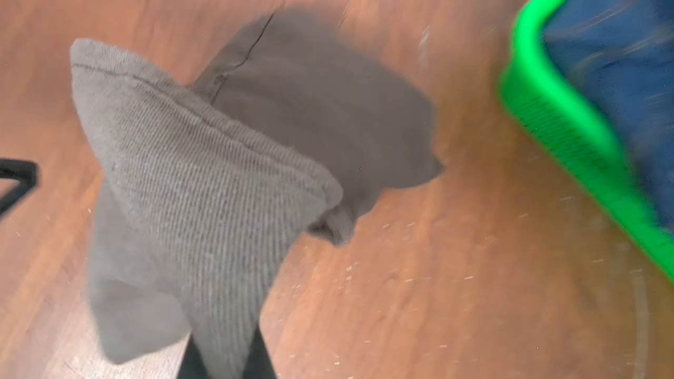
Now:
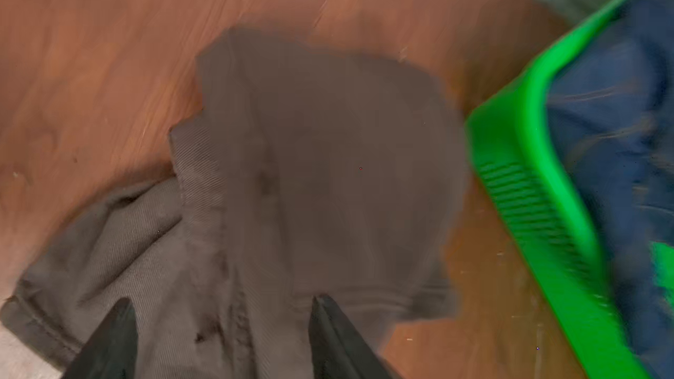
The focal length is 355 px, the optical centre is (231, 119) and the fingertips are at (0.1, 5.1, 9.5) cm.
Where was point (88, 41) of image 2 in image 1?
[173, 65]
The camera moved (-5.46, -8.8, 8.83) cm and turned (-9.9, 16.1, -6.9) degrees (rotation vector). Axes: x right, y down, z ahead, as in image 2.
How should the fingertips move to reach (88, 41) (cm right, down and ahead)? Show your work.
Same point in image 1: (173, 65)
Lens distortion: small
With the camera's turn undone = (173, 65) rotated by (9.9, -16.1, 6.9) degrees = (69, -23)
Shift in y = -23 - 41 = -64 px
Pixels from centre = -23 - 119 = -142 px
Depth = (focal length * move down - pixels from centre * move ahead) / shift = (355 * (-8.8) - (-142) * 8.83) / (-64) = (-3124 - (-1253.86)) / (-64) = -1870.14 / (-64) = 29.2 cm
Right of the camera: about -11.8 cm
Down from the camera: about -5.9 cm
From the fingertips = (right, down, depth) - fingertips = (-11.8, -5.9, 29.2) - (0.1, 5.1, 9.5) = (-11.9, -11.0, 19.7) cm
Is that point where the fingertips would close? no
